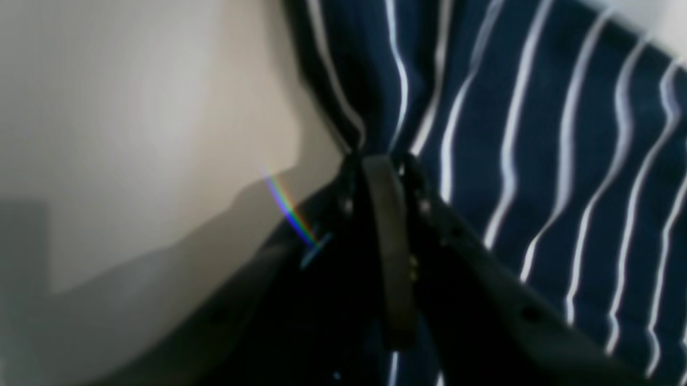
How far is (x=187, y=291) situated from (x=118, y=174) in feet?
0.117

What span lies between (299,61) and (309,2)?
0.73 inches

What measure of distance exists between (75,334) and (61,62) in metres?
0.069

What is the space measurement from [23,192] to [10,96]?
24mm

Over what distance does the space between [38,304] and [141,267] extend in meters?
0.024

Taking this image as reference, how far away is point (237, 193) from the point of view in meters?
0.108

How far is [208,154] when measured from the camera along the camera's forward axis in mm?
107

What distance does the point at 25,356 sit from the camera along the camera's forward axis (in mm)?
94

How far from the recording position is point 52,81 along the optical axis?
3.89 inches

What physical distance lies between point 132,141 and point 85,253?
3.1 centimetres

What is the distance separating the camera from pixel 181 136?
0.346 ft

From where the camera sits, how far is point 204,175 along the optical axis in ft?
0.348

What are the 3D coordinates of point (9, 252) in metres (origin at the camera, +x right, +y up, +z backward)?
(-0.080, -0.014, -0.095)

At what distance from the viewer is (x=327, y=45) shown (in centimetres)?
11.3

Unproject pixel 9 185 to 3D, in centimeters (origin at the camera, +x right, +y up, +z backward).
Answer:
(-8.1, 0.2, -9.6)

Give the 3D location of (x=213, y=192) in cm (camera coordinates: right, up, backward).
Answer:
(-3.6, 0.0, -10.7)

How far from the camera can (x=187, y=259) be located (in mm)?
104

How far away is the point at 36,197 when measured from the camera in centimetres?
9.7
